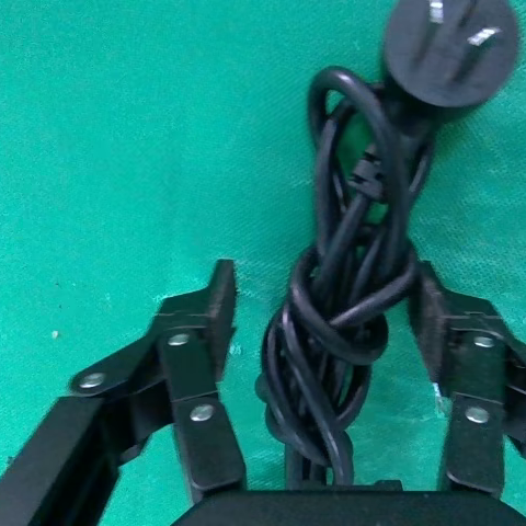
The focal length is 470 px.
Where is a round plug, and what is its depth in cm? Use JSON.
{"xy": [452, 49], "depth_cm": 12.0}
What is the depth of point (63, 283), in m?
0.181
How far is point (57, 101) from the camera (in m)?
0.166
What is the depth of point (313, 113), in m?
0.145
